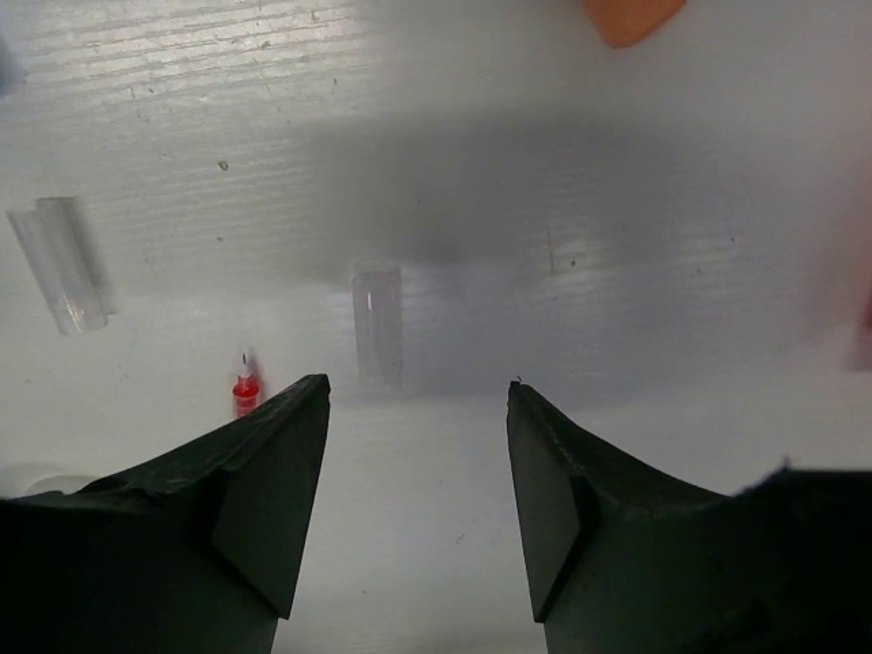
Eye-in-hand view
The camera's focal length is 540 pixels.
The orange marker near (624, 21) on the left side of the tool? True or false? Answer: False
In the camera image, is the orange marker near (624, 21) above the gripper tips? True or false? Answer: True.
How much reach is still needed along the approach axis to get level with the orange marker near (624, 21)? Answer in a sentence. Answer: Along where the gripper points, the separation between its tips and the orange marker near (624, 21) is 0.054 meters.
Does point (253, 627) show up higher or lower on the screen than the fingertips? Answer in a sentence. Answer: In the camera image, point (253, 627) appears lower than the fingertips.
